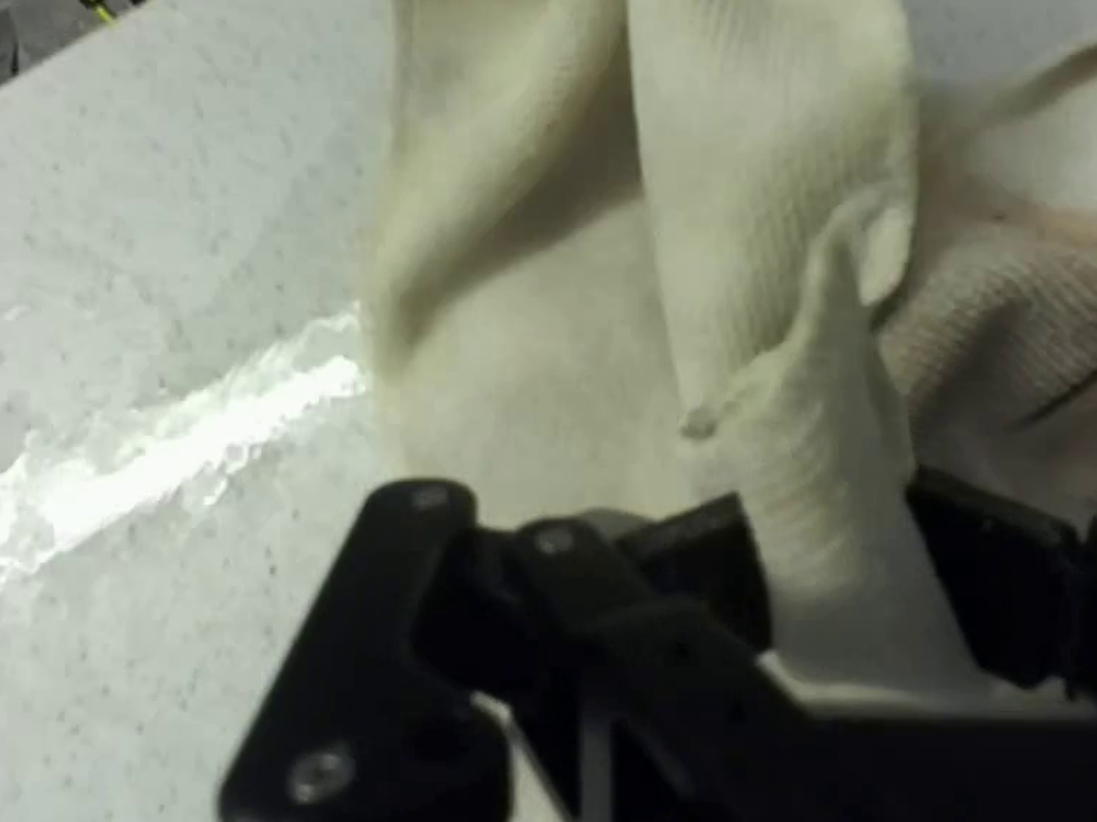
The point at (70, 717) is 0 millimeters above the tabletop.
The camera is 221 millimeters above the tabletop.
